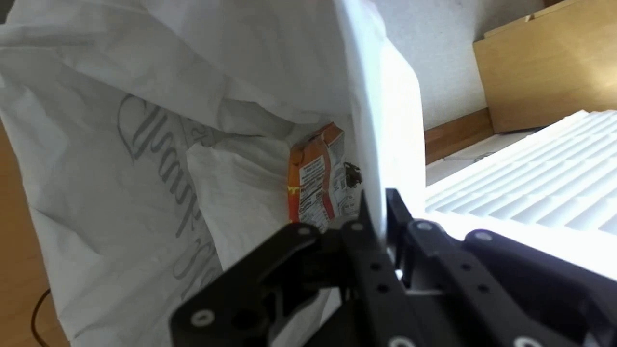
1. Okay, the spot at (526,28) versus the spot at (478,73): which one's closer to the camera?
The spot at (526,28).
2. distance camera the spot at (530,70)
About 1.52 m.
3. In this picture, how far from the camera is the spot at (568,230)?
About 0.54 m.
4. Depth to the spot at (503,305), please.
About 0.08 m.
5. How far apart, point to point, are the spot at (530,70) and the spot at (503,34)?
About 0.20 m.
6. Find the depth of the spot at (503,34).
About 1.57 m.
